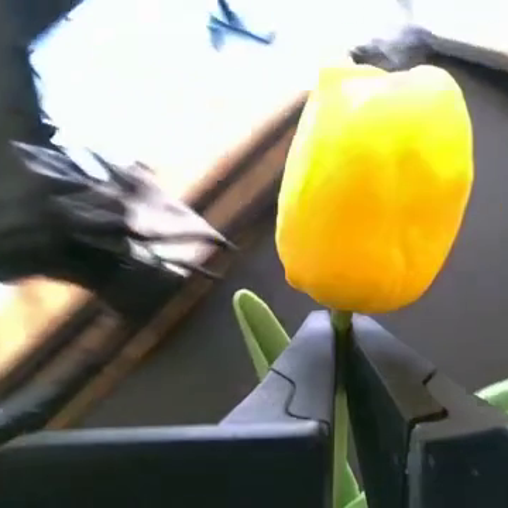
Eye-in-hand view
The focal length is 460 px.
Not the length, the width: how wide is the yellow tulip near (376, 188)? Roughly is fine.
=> 35 mm.
